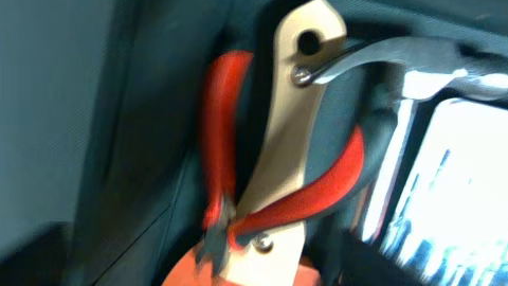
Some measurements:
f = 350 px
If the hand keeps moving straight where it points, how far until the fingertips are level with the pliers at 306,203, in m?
0.031 metres
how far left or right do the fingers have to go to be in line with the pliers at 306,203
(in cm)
3.9 centimetres to the right
